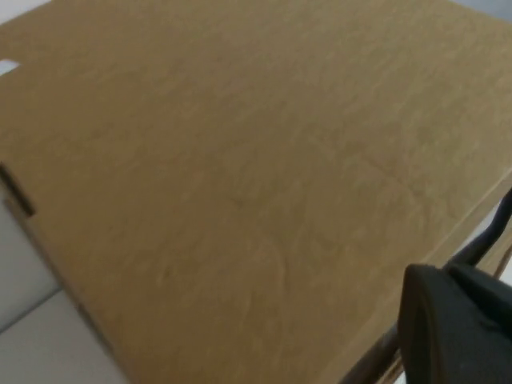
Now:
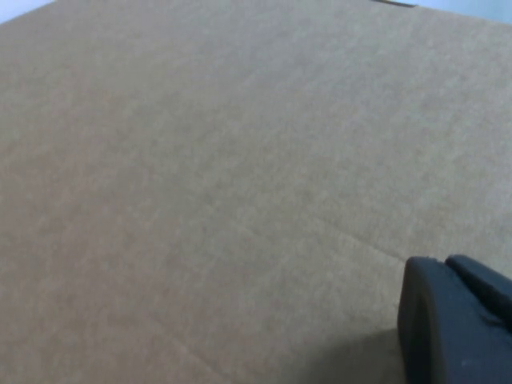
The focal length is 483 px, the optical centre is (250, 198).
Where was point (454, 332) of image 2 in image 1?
on the gripper
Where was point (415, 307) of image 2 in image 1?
on the gripper
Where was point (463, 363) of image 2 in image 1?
on the gripper
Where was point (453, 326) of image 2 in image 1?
on the gripper
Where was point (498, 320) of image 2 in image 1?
on the gripper
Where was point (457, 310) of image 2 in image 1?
on the gripper
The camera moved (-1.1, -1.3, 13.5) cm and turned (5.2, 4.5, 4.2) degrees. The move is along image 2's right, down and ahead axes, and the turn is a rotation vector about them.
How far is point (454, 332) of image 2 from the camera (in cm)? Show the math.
In image 1: it moves with the camera, so can't triangulate
Estimated depth ≈ 8.2 cm
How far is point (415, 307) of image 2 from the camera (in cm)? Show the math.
In image 1: it moves with the camera, so can't triangulate
Estimated depth ≈ 10.5 cm
